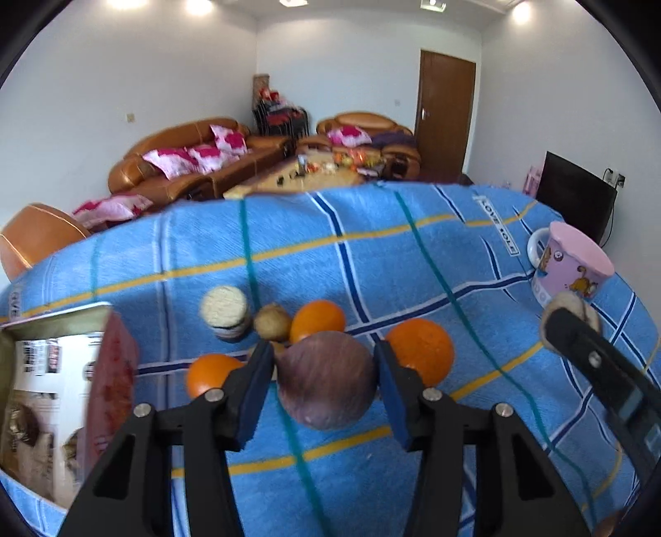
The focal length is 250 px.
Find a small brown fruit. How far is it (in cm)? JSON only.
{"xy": [271, 322], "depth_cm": 17.0}
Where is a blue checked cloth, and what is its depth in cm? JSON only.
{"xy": [413, 264], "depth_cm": 22.0}
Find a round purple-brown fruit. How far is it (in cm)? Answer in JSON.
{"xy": [326, 378], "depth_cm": 9.7}
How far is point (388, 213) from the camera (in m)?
0.238
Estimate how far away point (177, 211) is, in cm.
20.7
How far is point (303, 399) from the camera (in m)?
0.098
